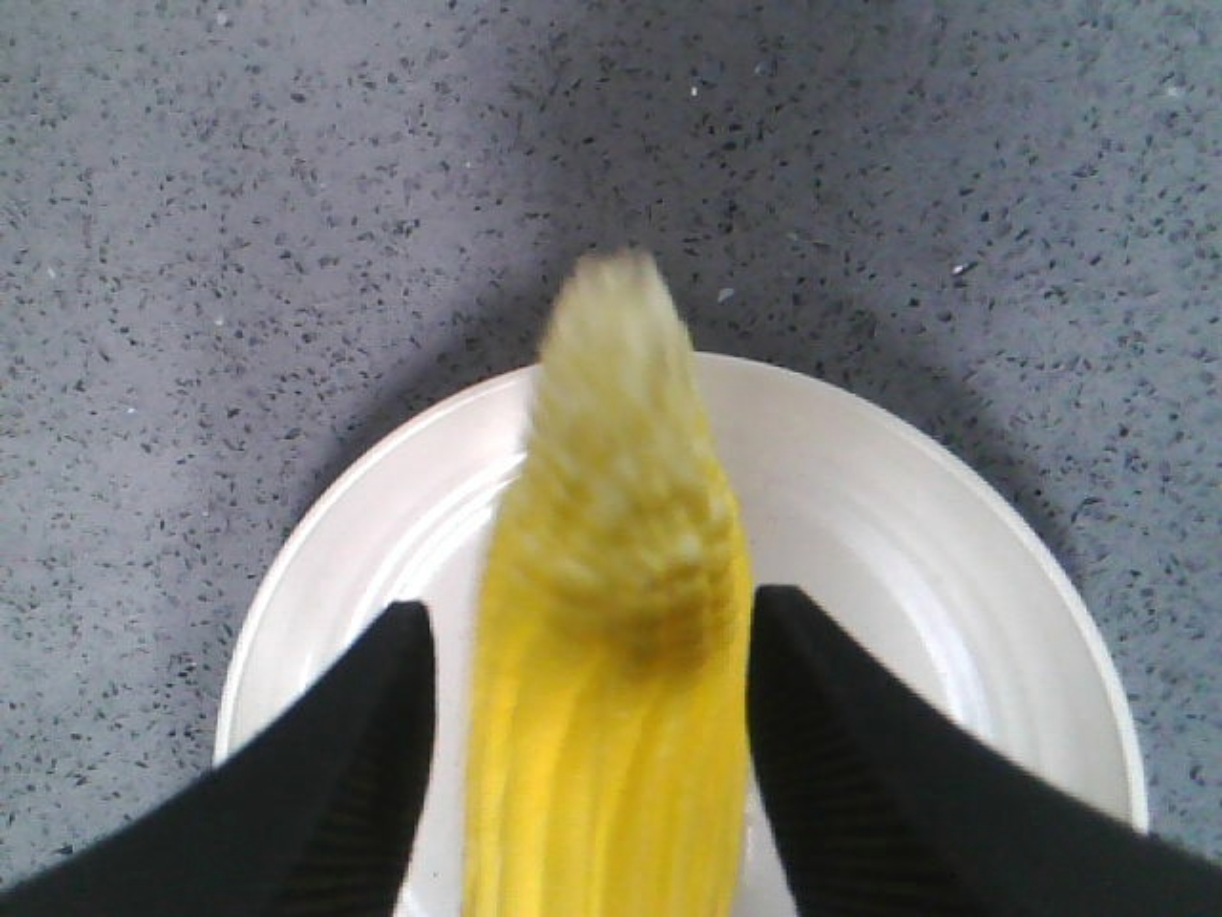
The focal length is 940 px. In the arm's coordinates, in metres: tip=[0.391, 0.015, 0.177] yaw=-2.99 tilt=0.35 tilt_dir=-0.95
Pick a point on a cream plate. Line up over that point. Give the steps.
Cream plate: pixel (863, 514)
Going straight down, the gripper lands at: (609, 613)
Gap right in the image ≈ 0.045 m
Gap up in the image ≈ 0.006 m
Image right, in the arm's axes = (cos(yaw), sin(yaw)) = (cos(-2.99), sin(-2.99)) = (-0.989, -0.151)
Image up, in the arm's axes = (-sin(yaw), cos(yaw)) = (0.151, -0.989)
Move = gap right × image right + gap up × image up = 0.045 × (-0.989, -0.151) + 0.006 × (0.151, -0.989) = (-0.044, -0.013) m
Goal = tip + move = (0.391, 0.015) + (-0.044, -0.013) = (0.347, 0.002) m
Distance to move = √((-0.044)² + (-0.013)²) = 0.046 m
Already lined up (within 0.02 m)? 0.046 ≥ 0.02, so no
